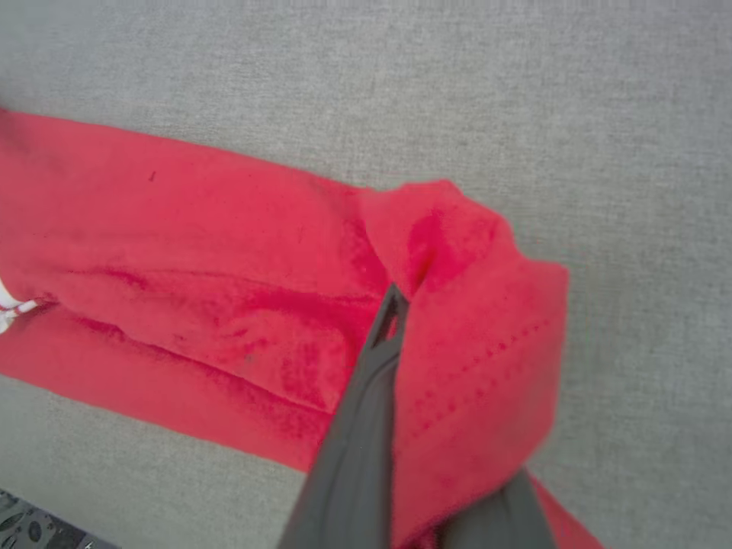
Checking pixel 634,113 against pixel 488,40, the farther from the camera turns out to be pixel 488,40.
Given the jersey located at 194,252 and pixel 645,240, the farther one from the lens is the jersey located at 194,252.
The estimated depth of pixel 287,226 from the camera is 161 mm.
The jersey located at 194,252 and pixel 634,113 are 198 mm apart.
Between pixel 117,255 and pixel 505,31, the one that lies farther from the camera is pixel 117,255.
